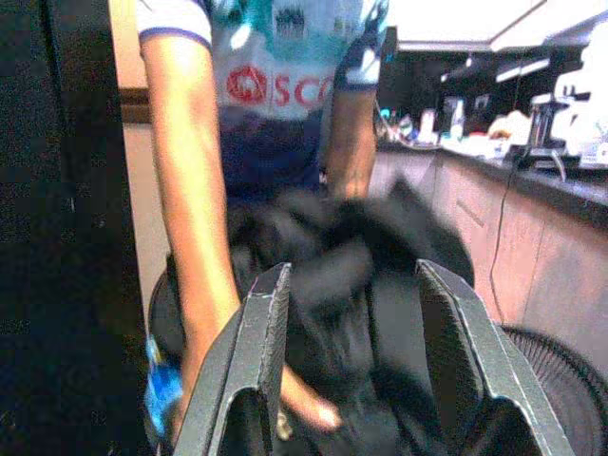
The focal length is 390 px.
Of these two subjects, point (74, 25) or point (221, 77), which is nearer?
point (74, 25)

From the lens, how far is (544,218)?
2.945 feet

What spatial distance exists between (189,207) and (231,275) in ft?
0.236

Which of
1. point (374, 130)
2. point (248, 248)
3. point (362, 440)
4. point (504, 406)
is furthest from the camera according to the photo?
point (374, 130)

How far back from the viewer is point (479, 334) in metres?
0.075

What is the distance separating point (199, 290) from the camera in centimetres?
33.3

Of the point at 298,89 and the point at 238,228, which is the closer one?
the point at 238,228

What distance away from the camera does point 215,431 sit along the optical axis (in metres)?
0.061

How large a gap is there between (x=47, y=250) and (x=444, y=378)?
42.7 centimetres

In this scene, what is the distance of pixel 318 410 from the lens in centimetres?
30.4

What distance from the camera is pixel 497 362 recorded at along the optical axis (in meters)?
0.070

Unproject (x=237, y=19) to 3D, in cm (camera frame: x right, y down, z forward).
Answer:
(-9.1, -27.0, 50.6)

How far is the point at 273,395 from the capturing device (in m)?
0.077

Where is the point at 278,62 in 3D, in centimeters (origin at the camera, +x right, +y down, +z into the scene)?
(-4.2, -23.7, 55.8)

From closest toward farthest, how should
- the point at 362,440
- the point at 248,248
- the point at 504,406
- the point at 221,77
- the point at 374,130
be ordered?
1. the point at 504,406
2. the point at 362,440
3. the point at 248,248
4. the point at 221,77
5. the point at 374,130

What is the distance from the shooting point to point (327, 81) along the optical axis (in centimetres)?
61.7

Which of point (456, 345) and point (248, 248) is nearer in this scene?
point (456, 345)

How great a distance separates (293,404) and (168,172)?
0.768 feet

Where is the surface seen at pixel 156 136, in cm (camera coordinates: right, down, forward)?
(-15.2, -9.1, 39.1)

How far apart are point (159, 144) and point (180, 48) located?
106 mm

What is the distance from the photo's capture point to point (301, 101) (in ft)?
2.020

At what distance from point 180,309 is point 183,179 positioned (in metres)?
0.121

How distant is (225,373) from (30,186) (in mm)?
397
